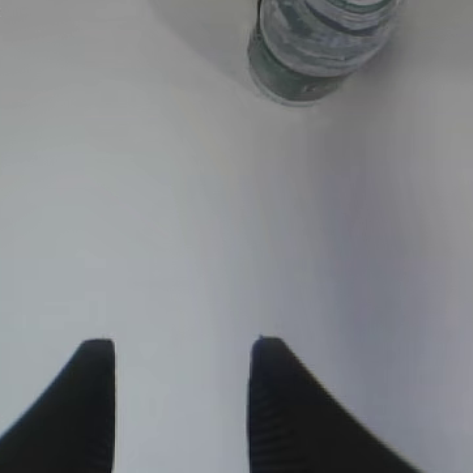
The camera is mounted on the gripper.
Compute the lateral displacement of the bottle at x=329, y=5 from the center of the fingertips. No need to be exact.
For the bottle at x=329, y=5: 6 centimetres to the right.
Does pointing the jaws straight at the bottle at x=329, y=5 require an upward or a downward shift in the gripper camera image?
Up in the wrist-cam view.
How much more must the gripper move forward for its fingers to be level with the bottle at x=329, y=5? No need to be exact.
Something like 17 centimetres.
